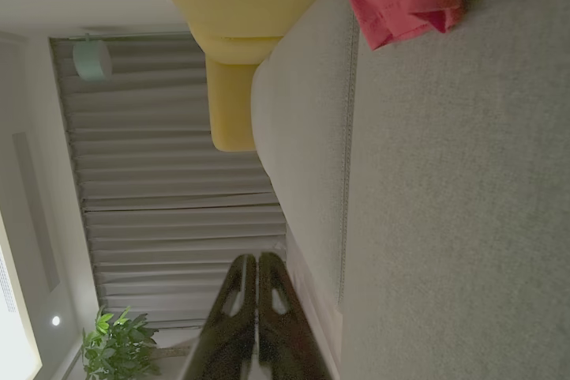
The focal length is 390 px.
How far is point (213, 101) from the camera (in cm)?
275.8
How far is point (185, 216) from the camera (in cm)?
393.8
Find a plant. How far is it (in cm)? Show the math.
Location: (121, 344)
Edges: (86, 378), (147, 327)
Span in the image = √((147 − 86)² + (378 − 327)²) = 80 px
Physical span ≈ 70.0 cm
Depth = focal length × physical span / span in the image = 390 × 70.0 / 80 = 341.2 cm
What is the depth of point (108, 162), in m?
3.739
